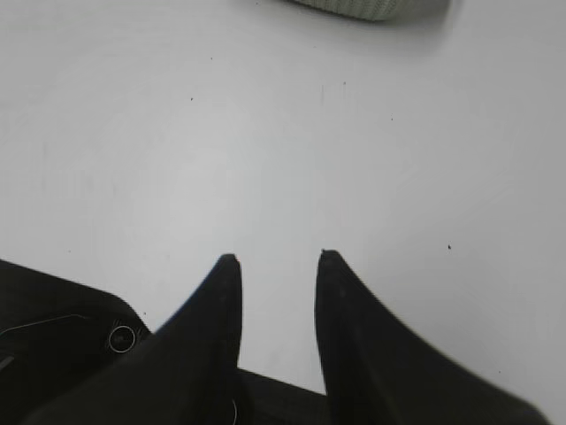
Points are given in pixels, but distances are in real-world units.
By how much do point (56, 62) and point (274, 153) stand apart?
8.19 inches

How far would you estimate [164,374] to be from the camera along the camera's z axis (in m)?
0.067

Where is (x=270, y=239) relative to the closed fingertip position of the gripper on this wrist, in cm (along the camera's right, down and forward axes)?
(-1.1, 0.9, 23.1)

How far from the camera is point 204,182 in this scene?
362 mm

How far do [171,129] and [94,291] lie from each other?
0.144 meters

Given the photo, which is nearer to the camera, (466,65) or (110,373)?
(110,373)

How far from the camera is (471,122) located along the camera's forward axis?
0.376 m

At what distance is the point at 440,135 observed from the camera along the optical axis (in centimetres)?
37.3

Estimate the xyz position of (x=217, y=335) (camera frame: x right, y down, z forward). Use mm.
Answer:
(-13, 26, 83)

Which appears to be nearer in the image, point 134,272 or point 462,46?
point 134,272

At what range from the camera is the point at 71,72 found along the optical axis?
381mm

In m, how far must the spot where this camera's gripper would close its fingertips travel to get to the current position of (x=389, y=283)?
0.243

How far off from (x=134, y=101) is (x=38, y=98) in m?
0.082

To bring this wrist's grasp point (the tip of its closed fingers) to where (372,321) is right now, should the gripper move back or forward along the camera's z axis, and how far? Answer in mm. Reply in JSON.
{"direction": "back", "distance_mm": 38}

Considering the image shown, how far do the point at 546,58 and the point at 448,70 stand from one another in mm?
90

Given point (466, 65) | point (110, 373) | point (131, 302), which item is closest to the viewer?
point (110, 373)

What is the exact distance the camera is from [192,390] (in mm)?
63

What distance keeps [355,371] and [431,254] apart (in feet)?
0.975

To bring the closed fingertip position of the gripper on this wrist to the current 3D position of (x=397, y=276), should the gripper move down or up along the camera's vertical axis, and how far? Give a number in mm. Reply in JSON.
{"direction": "down", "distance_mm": 38}

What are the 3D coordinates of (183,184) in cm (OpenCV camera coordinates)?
(-8.4, -1.0, 36.1)

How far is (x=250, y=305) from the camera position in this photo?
0.340 meters

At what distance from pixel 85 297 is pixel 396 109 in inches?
11.83

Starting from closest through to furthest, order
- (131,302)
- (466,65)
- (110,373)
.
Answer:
(110,373)
(131,302)
(466,65)

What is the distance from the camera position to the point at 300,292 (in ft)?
1.125

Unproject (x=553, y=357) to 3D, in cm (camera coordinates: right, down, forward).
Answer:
(20.6, 12.3, 33.5)

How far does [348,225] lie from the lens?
0.355m

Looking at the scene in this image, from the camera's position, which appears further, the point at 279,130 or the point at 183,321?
the point at 279,130
